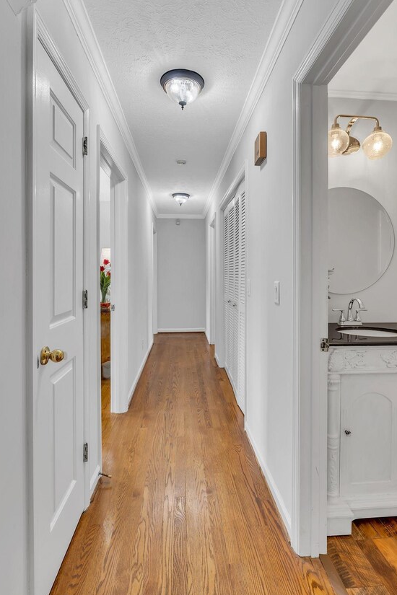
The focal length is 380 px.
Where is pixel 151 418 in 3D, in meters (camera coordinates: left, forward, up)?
(0.38, 3.16, -0.99)

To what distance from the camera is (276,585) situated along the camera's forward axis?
145 centimetres

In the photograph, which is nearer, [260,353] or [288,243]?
[288,243]

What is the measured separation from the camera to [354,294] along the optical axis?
248 centimetres

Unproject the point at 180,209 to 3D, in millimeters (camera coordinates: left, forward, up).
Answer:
(330, 7131, 1671)

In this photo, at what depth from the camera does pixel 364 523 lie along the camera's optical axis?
5.93ft

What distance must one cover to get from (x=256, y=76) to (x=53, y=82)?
1314mm

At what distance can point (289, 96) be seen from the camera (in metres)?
1.70

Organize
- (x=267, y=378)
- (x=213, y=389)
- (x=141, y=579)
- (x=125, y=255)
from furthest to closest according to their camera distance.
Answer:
(x=213, y=389) > (x=125, y=255) > (x=267, y=378) > (x=141, y=579)

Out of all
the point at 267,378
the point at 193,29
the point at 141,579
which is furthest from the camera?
the point at 267,378

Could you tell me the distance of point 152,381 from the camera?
4.23 metres

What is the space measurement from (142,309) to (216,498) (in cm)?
280

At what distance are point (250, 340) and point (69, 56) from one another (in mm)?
2039

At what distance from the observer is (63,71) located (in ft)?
4.91

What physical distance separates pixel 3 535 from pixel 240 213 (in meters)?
2.81

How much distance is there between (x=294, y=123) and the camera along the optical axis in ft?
5.15

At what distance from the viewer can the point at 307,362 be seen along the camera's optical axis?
1.57 m

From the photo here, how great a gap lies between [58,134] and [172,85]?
108cm

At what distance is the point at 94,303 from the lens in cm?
210

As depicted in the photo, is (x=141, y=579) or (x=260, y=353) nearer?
(x=141, y=579)

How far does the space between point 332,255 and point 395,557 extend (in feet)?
5.34

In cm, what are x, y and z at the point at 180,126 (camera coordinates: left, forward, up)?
(15, 305, 140)

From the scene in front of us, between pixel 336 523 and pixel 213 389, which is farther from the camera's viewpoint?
pixel 213 389
